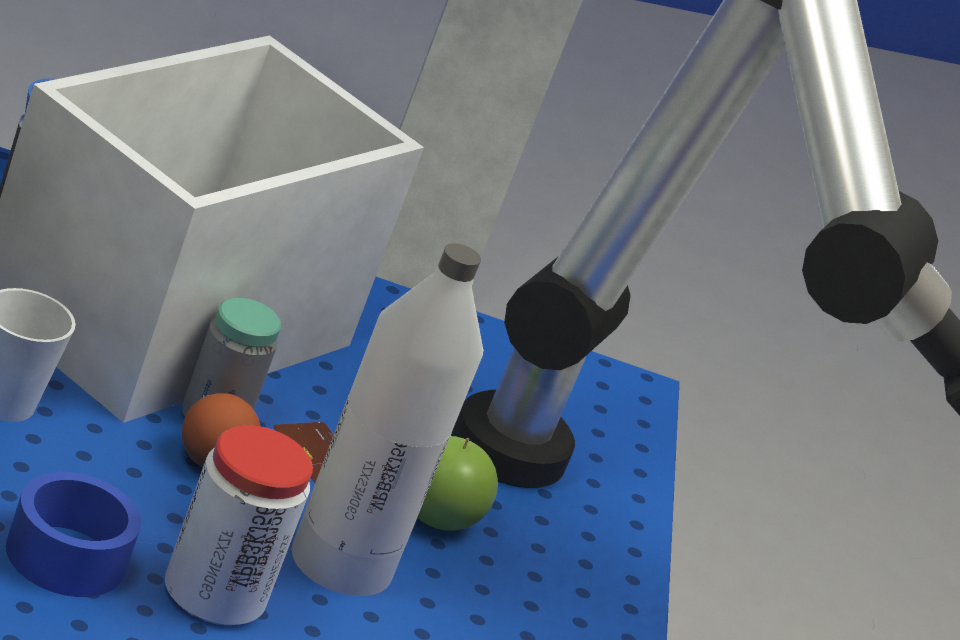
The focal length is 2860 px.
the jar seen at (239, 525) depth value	2.20 meters
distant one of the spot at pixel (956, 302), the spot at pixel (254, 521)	the spot at pixel (956, 302)
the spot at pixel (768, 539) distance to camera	3.89 meters
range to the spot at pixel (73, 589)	2.22 meters
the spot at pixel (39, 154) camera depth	2.43 meters
